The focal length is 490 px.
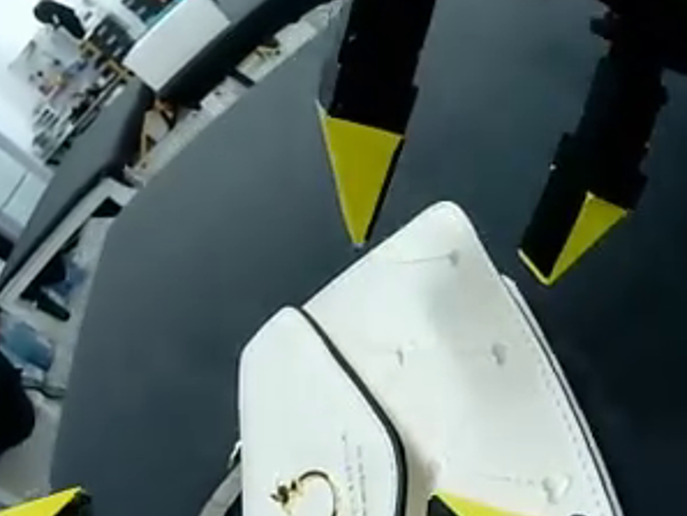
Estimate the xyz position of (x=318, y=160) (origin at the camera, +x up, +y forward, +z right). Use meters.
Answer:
(0.086, 0.429, -0.021)

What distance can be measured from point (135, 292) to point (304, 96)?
0.977 feet

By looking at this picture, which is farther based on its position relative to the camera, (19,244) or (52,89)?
(52,89)

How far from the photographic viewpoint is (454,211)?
196 millimetres

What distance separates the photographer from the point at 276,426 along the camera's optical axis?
186 millimetres

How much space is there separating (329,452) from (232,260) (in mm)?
280

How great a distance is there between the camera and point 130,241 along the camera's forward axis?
25.01 inches

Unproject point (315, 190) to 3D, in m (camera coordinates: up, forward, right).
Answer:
(0.055, 0.400, -0.022)

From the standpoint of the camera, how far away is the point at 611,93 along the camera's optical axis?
0.135 meters

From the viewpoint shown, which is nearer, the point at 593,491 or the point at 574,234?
the point at 593,491

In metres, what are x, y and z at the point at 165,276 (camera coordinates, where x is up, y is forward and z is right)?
(-0.017, 0.484, -0.183)

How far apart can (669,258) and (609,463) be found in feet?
0.312

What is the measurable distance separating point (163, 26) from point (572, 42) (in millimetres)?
1415

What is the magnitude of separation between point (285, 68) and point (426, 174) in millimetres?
438

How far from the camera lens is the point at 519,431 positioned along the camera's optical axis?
127mm

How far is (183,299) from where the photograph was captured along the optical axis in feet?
1.392

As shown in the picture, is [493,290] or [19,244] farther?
[19,244]

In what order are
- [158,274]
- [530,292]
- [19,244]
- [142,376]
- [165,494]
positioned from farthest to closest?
[19,244]
[158,274]
[142,376]
[165,494]
[530,292]

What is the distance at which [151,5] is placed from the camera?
13.836 ft

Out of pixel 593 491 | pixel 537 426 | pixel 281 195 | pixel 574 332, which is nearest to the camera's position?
pixel 593 491

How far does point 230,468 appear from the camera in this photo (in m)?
0.257

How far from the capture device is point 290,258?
0.361 m

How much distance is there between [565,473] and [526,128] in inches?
9.31
